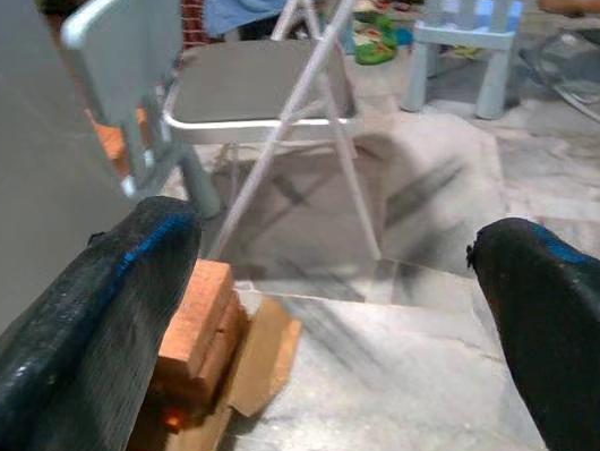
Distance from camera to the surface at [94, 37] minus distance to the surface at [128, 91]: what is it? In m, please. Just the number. -0.117
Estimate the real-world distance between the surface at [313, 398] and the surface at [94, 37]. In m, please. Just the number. 0.691
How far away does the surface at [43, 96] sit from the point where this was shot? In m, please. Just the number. 0.478
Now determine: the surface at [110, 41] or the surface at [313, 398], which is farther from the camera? surface at [313, 398]
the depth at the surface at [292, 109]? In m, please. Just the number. 0.756
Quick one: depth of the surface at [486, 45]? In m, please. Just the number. 1.256
